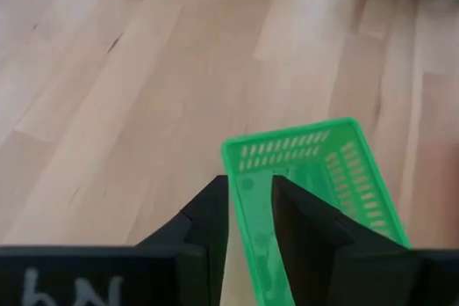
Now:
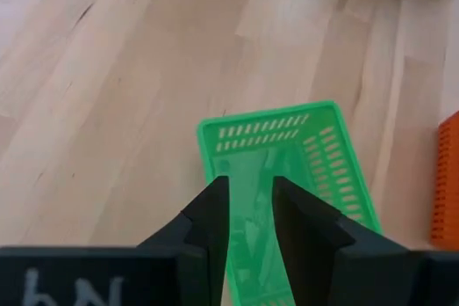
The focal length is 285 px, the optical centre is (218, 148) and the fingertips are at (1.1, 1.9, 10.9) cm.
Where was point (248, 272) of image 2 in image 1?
[274, 293]
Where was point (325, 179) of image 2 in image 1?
[348, 195]
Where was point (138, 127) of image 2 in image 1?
[163, 147]
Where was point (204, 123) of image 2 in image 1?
[227, 142]
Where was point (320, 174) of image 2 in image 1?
[343, 190]
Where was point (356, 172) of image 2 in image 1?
[380, 188]
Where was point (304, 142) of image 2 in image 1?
[325, 159]
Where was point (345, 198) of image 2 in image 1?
[370, 213]
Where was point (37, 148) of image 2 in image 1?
[72, 168]
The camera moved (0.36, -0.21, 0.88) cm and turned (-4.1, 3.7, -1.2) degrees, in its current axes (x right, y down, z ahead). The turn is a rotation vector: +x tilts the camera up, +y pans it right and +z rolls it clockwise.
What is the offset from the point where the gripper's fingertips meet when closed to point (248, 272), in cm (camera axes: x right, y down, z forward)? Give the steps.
Same point in image 1: (274, 293)
Lens distortion: small
With the camera's turn undone = (274, 293) rotated by (4.1, -3.7, 1.2) degrees = (251, 268)
Shift in y = 268 - 272 = -4 px, too small to triangulate
Depth by eye ≈ 22.7 cm
Right of the camera = (x - centre x) * depth / focal length = (248 - 218) * 22.7 / 285 = 2.4 cm
Down from the camera = (y - centre y) * depth / focal length = (272 - 148) * 22.7 / 285 = 9.9 cm
From the fingertips = (right, down, depth) - fingertips = (2.4, 9.9, 22.7) - (1.1, 1.9, 10.9) = (1.3, 8.0, 11.8) cm
Would the fingertips close on that exact spot? no
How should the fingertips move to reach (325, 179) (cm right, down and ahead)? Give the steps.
Same point in image 1: (348, 195)
Lens distortion: small
With the camera's turn undone = (348, 195) rotated by (4.1, -3.7, 1.2) degrees = (325, 176)
Shift in y = 176 - 179 = -3 px, too small to triangulate
Depth by eye ≈ 24.1 cm
Right of the camera = (x - centre x) * depth / focal length = (325 - 218) * 24.1 / 285 = 9.0 cm
Down from the camera = (y - centre y) * depth / focal length = (179 - 148) * 24.1 / 285 = 2.6 cm
From the fingertips = (right, down, depth) - fingertips = (9.0, 2.6, 24.1) - (1.1, 1.9, 10.9) = (7.9, 0.7, 13.2) cm
Would the fingertips close on that exact spot? no
